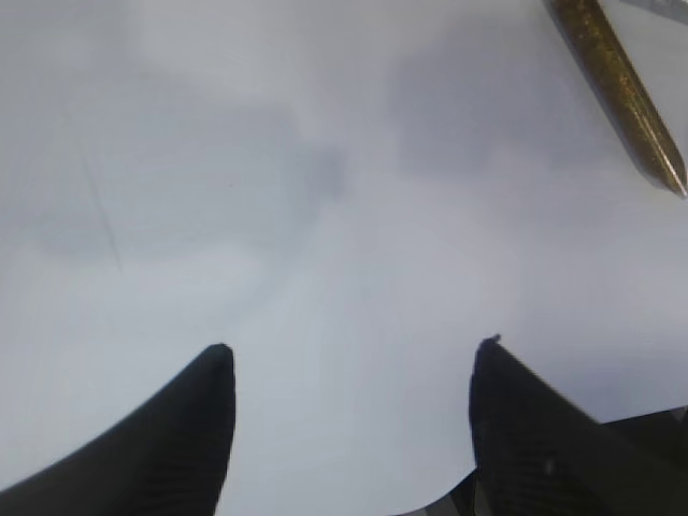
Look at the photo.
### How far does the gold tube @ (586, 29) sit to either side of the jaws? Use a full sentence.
Lining my fingers up with the gold tube @ (586, 29) takes a sideways move of 9.0 cm right.

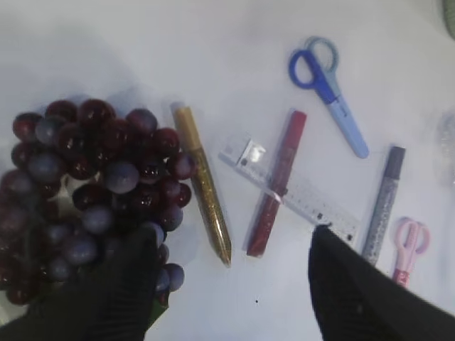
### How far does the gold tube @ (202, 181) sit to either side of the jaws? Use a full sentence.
Lining my fingers up with the gold tube @ (202, 181) takes a sideways move of 2.2 cm left.

